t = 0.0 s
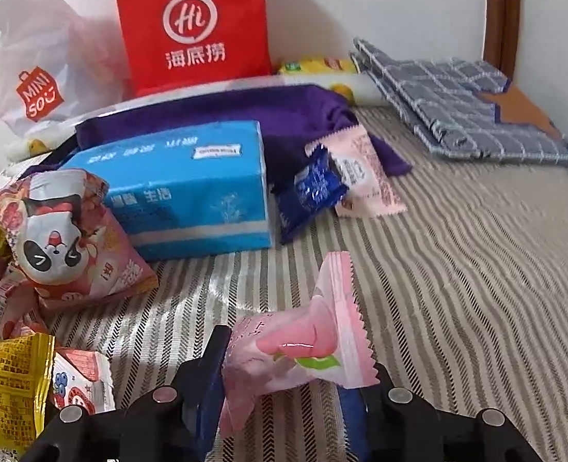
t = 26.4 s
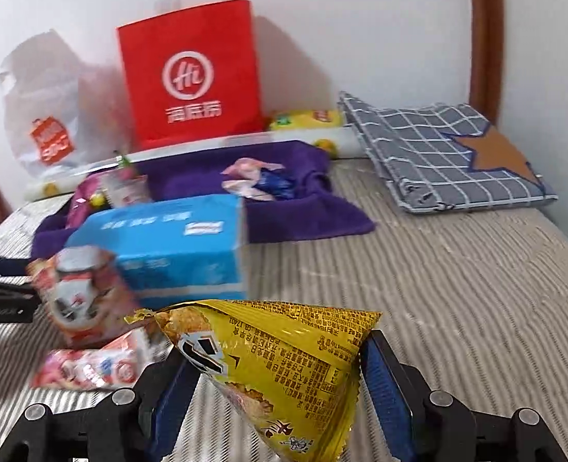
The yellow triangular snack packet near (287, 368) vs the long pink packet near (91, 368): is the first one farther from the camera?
No.
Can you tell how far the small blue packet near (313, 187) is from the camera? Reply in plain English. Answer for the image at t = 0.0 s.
Depth: 195 mm.
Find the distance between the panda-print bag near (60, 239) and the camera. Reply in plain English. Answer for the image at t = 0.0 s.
109 mm or so.
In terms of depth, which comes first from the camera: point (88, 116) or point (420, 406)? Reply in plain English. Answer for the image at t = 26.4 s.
Pretty sure it's point (420, 406).
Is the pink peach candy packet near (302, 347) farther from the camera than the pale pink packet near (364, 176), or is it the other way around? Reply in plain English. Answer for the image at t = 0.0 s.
The farther one is the pale pink packet.
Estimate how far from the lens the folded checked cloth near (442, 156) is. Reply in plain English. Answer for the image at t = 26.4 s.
It's about 406 mm away.
